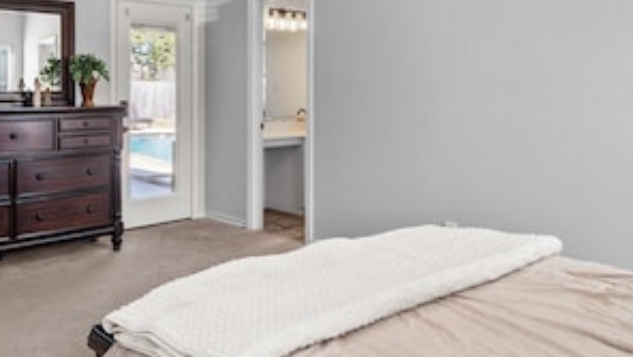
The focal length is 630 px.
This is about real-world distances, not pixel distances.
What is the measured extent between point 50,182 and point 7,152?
0.38m

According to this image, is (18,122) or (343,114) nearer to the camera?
(18,122)

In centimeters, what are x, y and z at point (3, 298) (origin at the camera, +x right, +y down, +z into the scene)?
(-179, 69, 342)

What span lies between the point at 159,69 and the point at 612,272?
411cm

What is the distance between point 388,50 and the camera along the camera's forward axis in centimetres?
441

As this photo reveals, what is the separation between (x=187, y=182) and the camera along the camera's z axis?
5642 millimetres

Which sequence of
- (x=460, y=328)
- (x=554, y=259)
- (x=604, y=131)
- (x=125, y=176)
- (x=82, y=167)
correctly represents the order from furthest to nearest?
(x=125, y=176)
(x=82, y=167)
(x=604, y=131)
(x=554, y=259)
(x=460, y=328)

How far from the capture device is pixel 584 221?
146 inches

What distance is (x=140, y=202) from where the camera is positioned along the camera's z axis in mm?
5286

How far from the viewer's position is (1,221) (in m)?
3.86

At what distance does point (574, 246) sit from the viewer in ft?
12.3

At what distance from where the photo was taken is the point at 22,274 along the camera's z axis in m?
3.85

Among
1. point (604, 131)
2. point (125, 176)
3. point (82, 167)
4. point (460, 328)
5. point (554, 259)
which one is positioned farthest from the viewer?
point (125, 176)

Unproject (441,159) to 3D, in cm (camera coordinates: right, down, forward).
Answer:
(77, -14, 422)

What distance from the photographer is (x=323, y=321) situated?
1409mm

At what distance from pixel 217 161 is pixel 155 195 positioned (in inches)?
25.1

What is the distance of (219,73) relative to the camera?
18.1 ft

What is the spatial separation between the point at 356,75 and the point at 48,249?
8.54 feet

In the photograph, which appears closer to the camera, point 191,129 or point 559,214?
point 559,214

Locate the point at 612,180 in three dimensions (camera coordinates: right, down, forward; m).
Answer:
(1.50, -0.01, 3.58)

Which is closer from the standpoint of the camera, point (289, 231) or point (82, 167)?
point (82, 167)

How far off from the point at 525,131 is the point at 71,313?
2.74 m

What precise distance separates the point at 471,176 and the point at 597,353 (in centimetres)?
271
